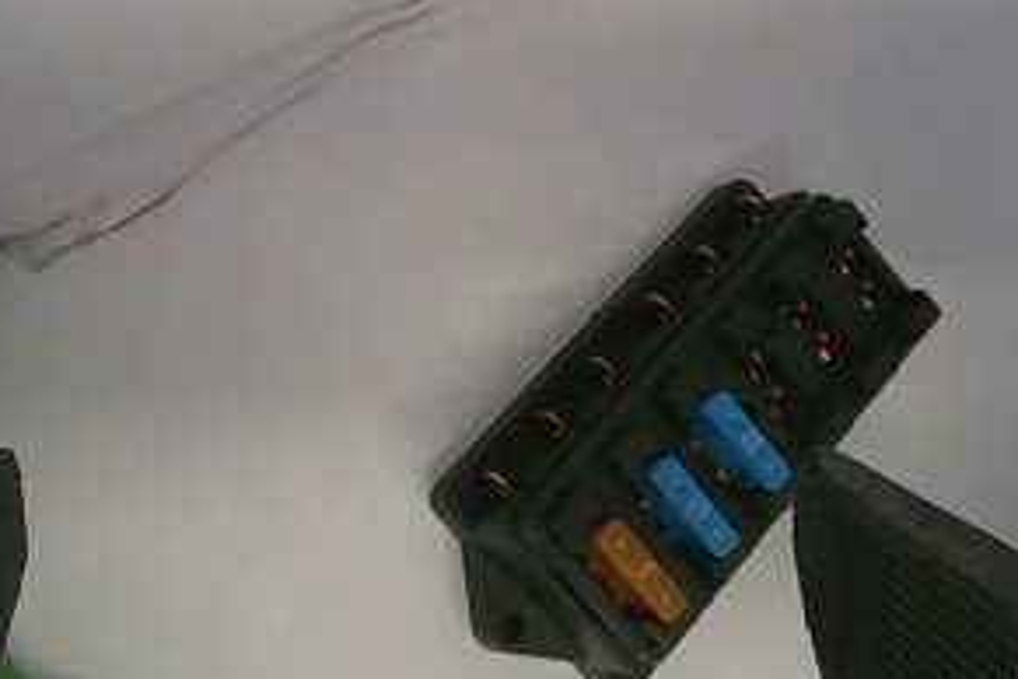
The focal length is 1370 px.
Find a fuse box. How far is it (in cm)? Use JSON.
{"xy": [687, 435], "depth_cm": 23.7}
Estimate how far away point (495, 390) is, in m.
0.258
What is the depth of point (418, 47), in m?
0.264
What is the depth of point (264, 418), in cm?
24.2
